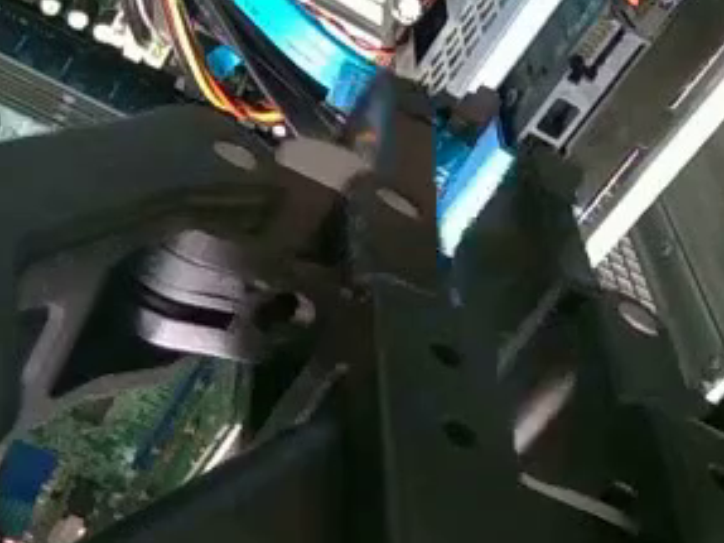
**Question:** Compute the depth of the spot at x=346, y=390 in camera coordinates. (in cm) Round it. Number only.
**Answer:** 9

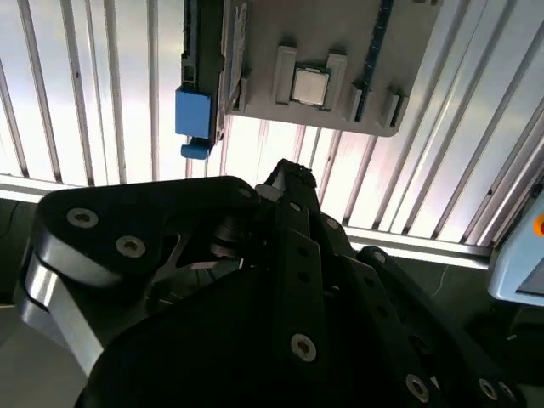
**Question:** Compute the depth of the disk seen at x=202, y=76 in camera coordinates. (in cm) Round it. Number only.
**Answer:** 19

